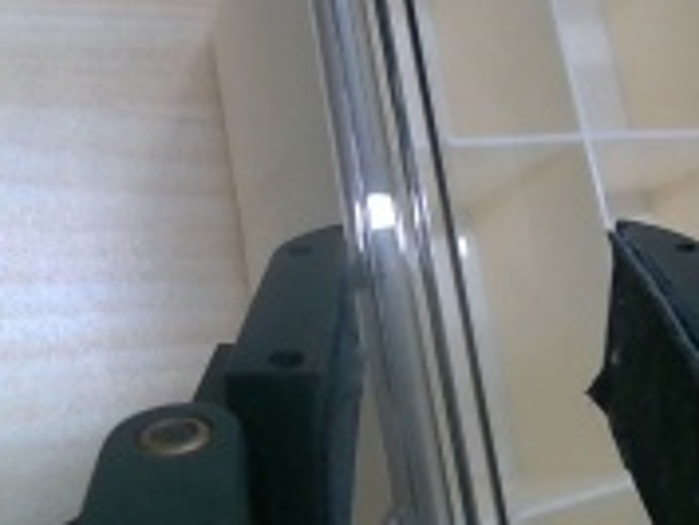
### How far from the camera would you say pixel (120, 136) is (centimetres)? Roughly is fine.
That's 18 cm.

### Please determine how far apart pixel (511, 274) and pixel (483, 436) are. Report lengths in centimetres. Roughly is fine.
Estimated: 10 cm.

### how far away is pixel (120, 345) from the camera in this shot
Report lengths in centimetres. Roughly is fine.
Pixel (120, 345) sits about 17 cm away.

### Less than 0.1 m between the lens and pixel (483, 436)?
yes

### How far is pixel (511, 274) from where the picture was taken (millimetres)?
It's roughly 185 mm from the lens.

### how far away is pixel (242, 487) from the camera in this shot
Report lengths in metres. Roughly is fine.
Close to 0.07 m.

